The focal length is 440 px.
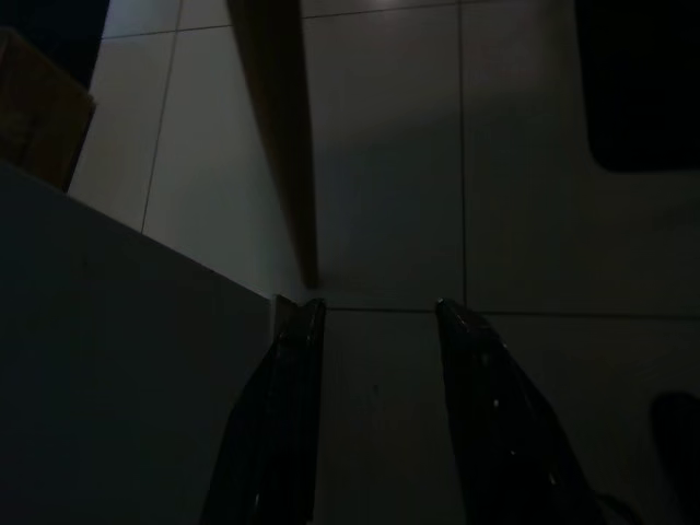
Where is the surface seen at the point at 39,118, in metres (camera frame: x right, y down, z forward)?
(-0.601, -0.283, 0.835)

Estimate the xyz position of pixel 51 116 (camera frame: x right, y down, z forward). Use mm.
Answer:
(-589, -294, 853)

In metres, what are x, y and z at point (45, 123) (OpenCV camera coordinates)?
(-0.597, -0.278, 0.845)

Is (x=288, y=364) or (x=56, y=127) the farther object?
(x=56, y=127)

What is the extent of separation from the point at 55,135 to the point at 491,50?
2.842 ft

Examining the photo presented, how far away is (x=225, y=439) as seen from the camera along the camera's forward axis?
0.232 ft

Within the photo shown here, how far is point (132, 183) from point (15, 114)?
0.229 meters

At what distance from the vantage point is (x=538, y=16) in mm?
810

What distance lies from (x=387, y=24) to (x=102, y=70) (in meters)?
0.625

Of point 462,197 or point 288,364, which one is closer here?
point 288,364

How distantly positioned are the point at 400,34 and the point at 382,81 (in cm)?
10.9

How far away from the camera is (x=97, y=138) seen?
90.4 centimetres

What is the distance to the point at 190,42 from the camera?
92.0 cm

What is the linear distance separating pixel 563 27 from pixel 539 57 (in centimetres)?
7.8

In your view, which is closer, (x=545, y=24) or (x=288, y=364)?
(x=288, y=364)

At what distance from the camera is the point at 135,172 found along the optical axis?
0.866m

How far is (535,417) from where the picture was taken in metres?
0.073

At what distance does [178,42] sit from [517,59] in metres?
0.694

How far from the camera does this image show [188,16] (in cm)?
93.6

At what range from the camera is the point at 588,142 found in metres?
0.737

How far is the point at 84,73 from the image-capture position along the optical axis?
937 mm
